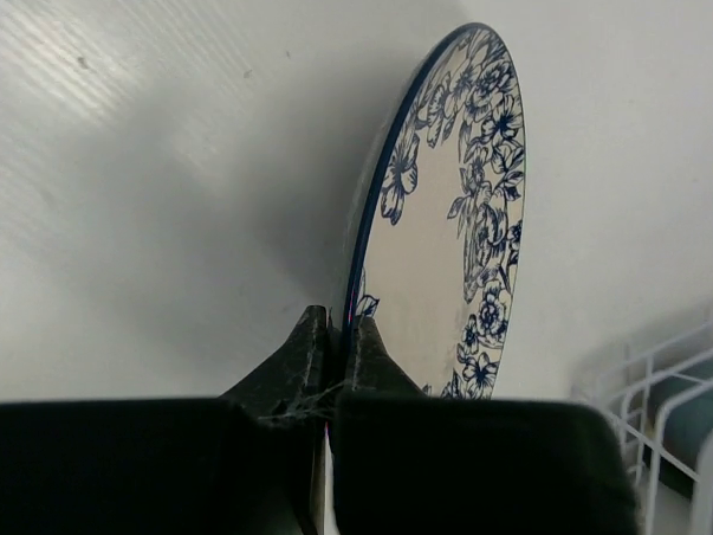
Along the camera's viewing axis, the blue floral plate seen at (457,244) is 204 mm out.
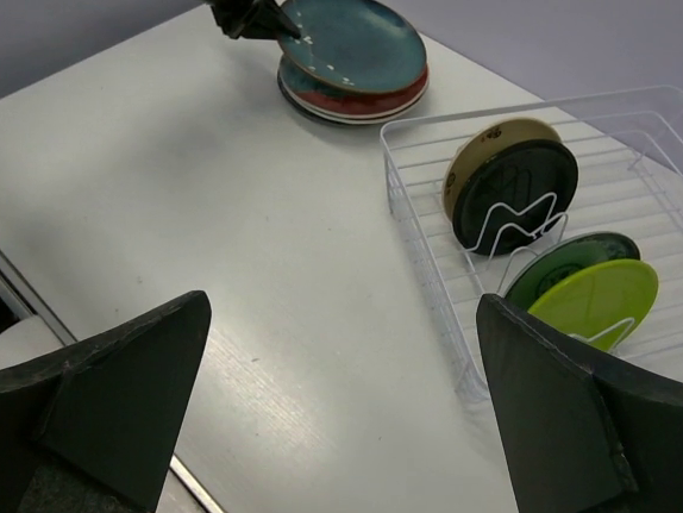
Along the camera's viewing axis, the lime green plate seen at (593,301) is 410 mm out.
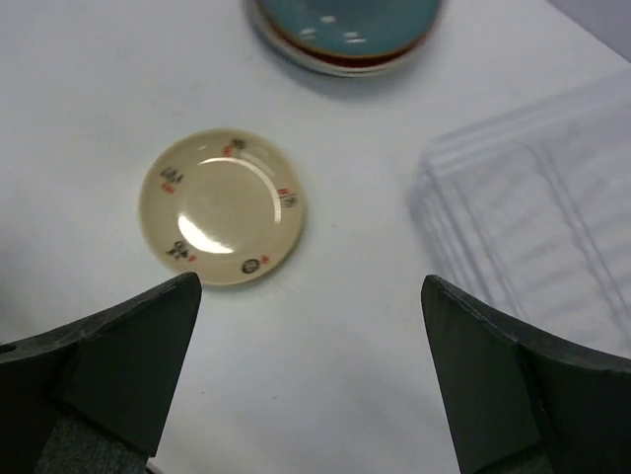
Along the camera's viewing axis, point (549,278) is 423 mm out.
